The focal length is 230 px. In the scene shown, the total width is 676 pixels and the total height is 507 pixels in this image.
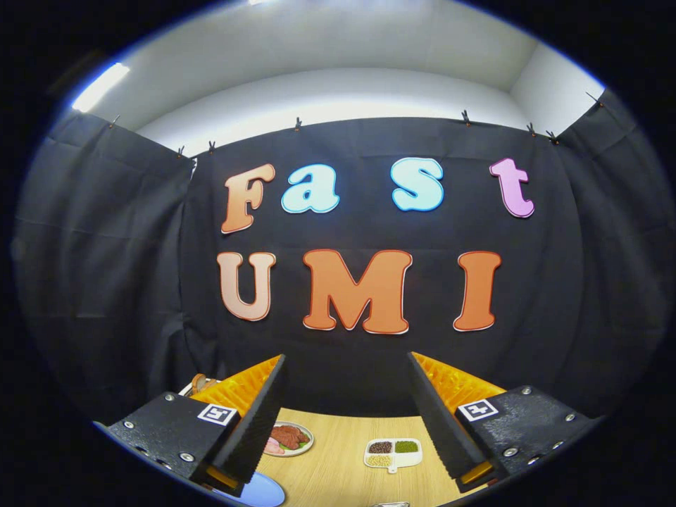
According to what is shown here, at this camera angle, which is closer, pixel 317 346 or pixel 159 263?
pixel 317 346

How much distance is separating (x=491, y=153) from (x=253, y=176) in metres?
0.976

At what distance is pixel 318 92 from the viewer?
3.083 ft

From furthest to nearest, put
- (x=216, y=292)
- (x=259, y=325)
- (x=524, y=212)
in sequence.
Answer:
(x=216, y=292)
(x=259, y=325)
(x=524, y=212)

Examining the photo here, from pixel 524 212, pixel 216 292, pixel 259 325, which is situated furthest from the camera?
pixel 216 292

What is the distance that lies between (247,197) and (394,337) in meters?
0.829

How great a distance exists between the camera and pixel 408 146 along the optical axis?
2.429 feet

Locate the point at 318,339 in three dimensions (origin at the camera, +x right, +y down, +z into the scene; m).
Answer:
(-0.068, 0.331, 0.731)

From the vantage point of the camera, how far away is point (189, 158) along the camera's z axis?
1039 millimetres

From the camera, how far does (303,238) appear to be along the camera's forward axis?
0.792 metres

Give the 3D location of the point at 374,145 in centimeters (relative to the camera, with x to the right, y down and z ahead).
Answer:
(13.5, -46.9, 77.5)

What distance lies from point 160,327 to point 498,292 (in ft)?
4.504

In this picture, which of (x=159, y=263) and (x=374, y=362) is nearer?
(x=374, y=362)

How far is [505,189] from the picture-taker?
63.2cm

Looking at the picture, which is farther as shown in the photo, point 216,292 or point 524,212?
point 216,292

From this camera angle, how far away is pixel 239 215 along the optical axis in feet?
2.914

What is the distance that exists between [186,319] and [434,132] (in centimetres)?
141.3

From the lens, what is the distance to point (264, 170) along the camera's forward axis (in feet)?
2.913

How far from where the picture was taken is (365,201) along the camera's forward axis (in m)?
0.751

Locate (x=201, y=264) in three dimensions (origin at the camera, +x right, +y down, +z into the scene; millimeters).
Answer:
(-622, 50, 917)

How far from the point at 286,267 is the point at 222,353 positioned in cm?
59.0

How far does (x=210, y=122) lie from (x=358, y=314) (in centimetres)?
155.5

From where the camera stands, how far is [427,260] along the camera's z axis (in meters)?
0.673
